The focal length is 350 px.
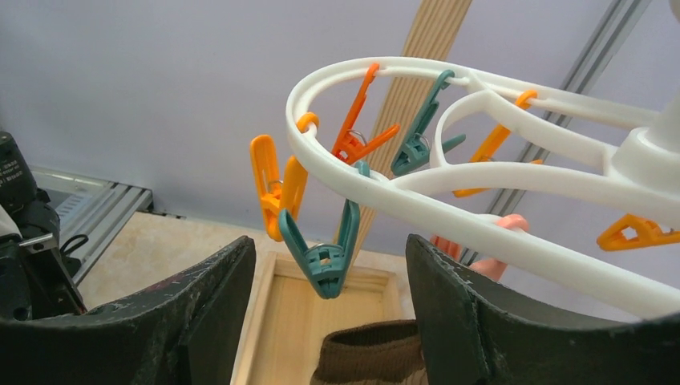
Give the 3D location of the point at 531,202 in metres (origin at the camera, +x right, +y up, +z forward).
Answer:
(0.355, -0.014, 0.640)

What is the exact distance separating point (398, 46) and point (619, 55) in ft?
1.06

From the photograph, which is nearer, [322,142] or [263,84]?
[263,84]

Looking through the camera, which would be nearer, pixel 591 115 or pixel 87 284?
pixel 591 115

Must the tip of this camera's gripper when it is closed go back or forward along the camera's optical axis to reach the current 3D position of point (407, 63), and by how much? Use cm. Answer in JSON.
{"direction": "forward", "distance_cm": 5.4}

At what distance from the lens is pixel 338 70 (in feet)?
0.62

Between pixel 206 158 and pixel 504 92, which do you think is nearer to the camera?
pixel 504 92

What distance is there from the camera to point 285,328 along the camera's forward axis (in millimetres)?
557

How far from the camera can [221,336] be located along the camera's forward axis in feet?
0.34

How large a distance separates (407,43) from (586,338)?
382mm

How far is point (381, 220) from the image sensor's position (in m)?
0.76

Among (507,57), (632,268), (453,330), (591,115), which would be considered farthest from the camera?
(507,57)

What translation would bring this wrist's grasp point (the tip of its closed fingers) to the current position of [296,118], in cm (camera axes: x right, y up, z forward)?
(-1.6, 5.4, 0.5)

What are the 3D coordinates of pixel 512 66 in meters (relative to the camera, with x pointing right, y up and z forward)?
(0.275, 0.206, 0.552)

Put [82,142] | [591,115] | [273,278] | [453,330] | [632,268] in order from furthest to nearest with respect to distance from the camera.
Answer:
[82,142] > [273,278] > [632,268] > [591,115] > [453,330]

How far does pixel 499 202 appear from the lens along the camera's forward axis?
69.5 centimetres

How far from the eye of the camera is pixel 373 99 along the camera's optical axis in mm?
597

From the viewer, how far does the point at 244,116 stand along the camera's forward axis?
2.067 feet

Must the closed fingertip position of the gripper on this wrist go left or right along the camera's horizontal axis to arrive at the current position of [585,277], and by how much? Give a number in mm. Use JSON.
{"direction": "right", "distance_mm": 70}

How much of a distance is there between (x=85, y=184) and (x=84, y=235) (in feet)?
0.53

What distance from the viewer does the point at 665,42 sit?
17.62 inches

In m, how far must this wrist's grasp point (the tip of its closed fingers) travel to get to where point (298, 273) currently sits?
0.50

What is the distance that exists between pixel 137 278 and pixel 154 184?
0.23m

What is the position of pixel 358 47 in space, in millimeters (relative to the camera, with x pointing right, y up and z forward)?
(29, 233, 547)

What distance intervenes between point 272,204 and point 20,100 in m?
0.75

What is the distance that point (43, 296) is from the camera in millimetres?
258

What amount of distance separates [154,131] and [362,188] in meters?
0.66
